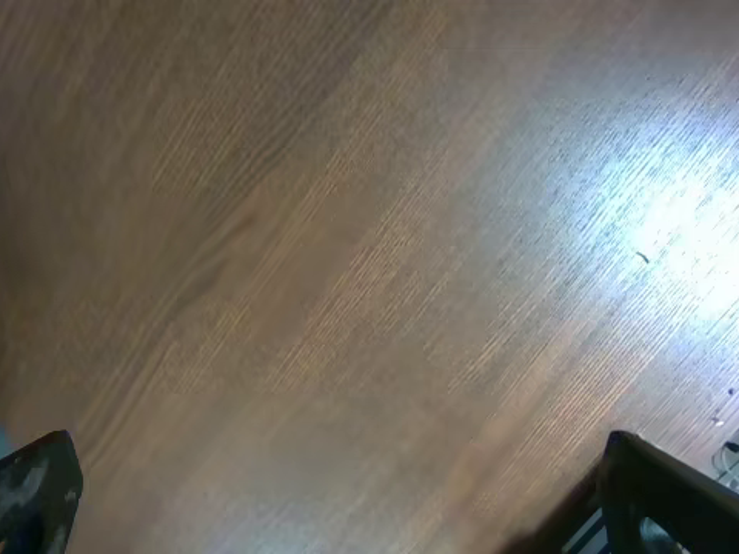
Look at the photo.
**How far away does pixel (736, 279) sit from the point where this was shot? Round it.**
Pixel (736, 279) sits about 35 centimeters away.

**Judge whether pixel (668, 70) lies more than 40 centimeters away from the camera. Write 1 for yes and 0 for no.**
0

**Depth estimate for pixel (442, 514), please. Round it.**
I'd estimate 39 centimeters.

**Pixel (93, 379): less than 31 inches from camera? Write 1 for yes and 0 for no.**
1

